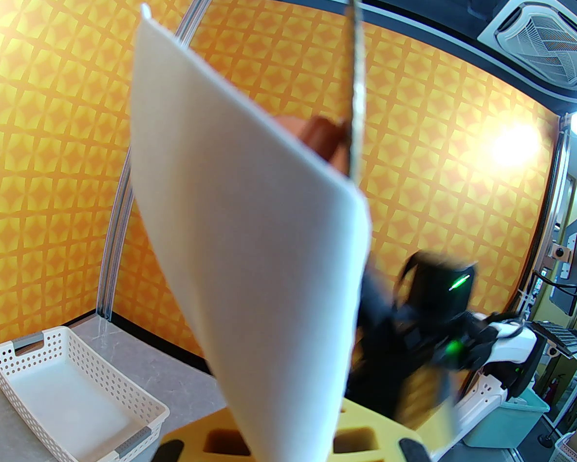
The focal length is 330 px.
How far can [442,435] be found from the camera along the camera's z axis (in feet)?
0.51

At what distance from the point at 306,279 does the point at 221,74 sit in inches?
30.62

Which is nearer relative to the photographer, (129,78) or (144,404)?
(144,404)

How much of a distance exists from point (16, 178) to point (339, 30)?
2.449ft

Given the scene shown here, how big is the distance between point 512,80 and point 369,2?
118.0cm

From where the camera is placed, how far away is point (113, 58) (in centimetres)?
52.6

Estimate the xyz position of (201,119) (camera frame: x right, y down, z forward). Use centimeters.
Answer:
(-1.2, -1.5, 4.2)

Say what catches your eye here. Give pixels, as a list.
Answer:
- utensils [326, 139]

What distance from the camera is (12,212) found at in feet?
1.36

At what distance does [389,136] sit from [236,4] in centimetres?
51.5

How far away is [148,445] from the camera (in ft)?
1.38

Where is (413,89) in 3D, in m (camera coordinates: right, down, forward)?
(0.281, -0.316, 0.644)

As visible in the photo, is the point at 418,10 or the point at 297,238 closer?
the point at 297,238

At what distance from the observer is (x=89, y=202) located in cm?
63.7

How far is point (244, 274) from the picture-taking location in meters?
0.04

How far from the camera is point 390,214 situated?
2.234ft

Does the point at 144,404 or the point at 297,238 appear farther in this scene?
the point at 144,404

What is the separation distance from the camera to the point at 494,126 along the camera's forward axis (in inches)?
24.27
